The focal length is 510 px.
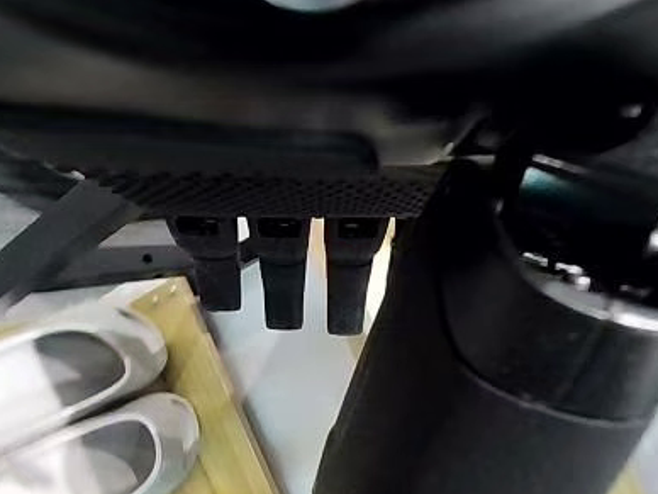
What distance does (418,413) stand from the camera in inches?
2.33

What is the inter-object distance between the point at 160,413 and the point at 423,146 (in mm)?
474

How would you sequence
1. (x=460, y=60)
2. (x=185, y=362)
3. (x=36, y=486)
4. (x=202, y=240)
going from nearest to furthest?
(x=460, y=60) → (x=202, y=240) → (x=36, y=486) → (x=185, y=362)

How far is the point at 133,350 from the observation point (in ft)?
1.532

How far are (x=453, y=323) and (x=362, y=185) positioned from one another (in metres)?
0.040

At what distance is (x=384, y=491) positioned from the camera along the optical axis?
64mm

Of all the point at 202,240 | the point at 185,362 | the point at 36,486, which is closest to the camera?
the point at 202,240

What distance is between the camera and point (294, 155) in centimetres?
5.9

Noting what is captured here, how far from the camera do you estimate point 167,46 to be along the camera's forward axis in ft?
0.156

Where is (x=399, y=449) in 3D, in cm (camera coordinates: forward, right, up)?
(6.2, 0.9, -2.5)

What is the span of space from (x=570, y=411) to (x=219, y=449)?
537mm

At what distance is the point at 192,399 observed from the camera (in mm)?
526

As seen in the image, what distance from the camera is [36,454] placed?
393 mm

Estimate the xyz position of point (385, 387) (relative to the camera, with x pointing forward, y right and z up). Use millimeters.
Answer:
(63, 7, -18)

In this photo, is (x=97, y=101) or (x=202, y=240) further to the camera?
(x=202, y=240)

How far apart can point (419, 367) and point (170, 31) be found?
0.139ft

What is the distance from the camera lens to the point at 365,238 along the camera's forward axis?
0.478 feet

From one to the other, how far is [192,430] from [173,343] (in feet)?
0.297

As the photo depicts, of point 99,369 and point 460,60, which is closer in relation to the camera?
point 460,60

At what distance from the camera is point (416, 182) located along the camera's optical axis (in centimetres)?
8.9

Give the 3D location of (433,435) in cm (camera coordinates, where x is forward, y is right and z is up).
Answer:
(5.8, 1.2, -2.2)

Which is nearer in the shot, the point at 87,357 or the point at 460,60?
the point at 460,60

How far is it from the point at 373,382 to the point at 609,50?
0.043m
